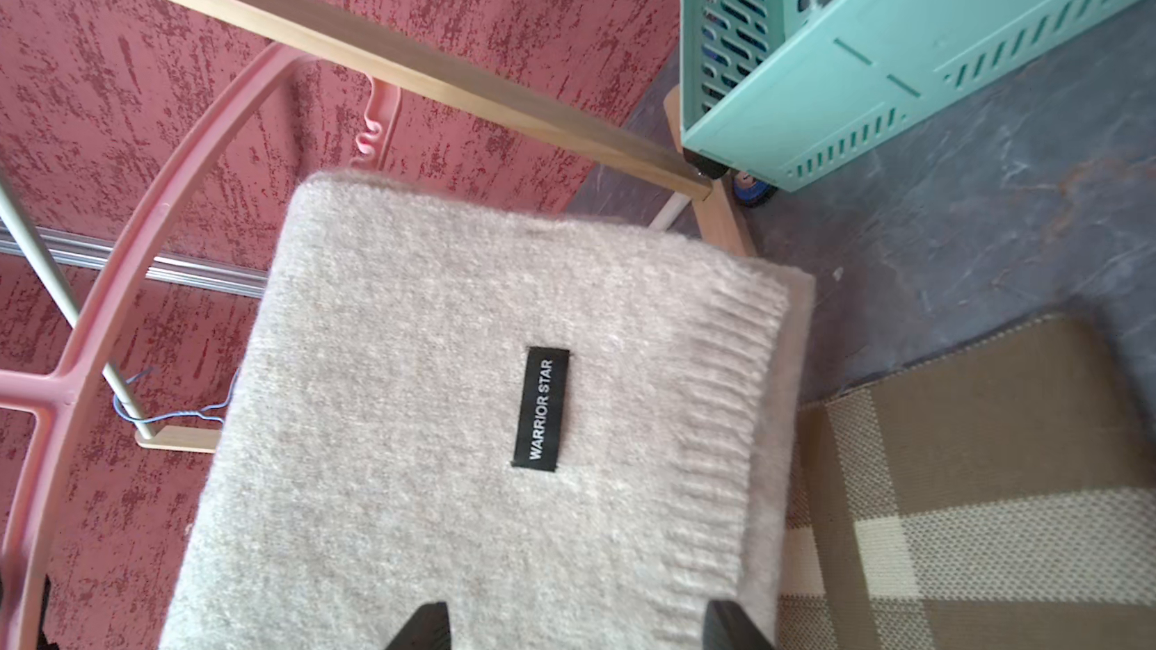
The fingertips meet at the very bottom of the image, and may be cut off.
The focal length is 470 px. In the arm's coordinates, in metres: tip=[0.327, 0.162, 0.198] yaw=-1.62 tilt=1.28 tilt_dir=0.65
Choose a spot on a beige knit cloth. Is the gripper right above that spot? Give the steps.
Beige knit cloth: pixel (366, 509)
Where the gripper would land: (1026, 602)
Error right in the image ≈ -0.120 m
Error up in the image ≈ 0.029 m
Image right, in the arm's axes = (cos(yaw), sin(yaw)) = (cos(-1.62), sin(-1.62)) = (-0.049, -0.999)
Image up, in the arm's axes = (-sin(yaw), cos(yaw)) = (0.999, -0.049)
Move = error right × image right + error up × image up = -0.120 × (-0.049, -0.999) + 0.029 × (0.999, -0.049) = (0.035, 0.118) m
Target = tip + move = (0.327, 0.162) + (0.035, 0.118) = (0.362, 0.280) m
Distance to move = √(0.035² + 0.118²) = 0.123 m
Lined up (within 0.02 m)? 0.123 ≥ 0.02, so no
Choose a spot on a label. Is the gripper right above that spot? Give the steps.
Label: pixel (547, 362)
Where the gripper would land: (1026, 602)
Error right in the image ≈ -0.079 m
Error up in the image ≈ 0.086 m
Image right, in the arm's axes = (cos(yaw), sin(yaw)) = (cos(-1.62), sin(-1.62)) = (-0.049, -0.999)
Image up, in the arm's axes = (-sin(yaw), cos(yaw)) = (0.999, -0.049)
Move = error right × image right + error up × image up = -0.079 × (-0.049, -0.999) + 0.086 × (0.999, -0.049) = (0.090, 0.075) m
Target = tip + move = (0.327, 0.162) + (0.090, 0.075) = (0.417, 0.237) m
Distance to move = √(0.090² + 0.075²) = 0.117 m
Lined up (within 0.02 m)? 0.117 ≥ 0.02, so no
